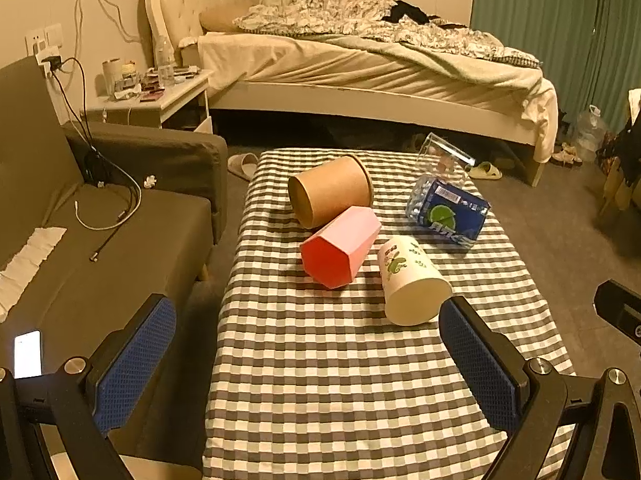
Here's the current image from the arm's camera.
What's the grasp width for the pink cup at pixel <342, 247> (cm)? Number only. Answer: 5.7
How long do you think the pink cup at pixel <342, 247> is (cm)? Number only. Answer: 10.6
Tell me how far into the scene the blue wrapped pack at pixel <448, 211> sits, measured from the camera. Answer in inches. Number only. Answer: 15.6
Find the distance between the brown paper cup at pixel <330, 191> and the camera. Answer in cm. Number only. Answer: 39.6
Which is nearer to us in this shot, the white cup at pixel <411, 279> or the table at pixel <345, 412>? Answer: table
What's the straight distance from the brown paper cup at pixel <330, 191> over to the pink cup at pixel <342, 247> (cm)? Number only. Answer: 9.4
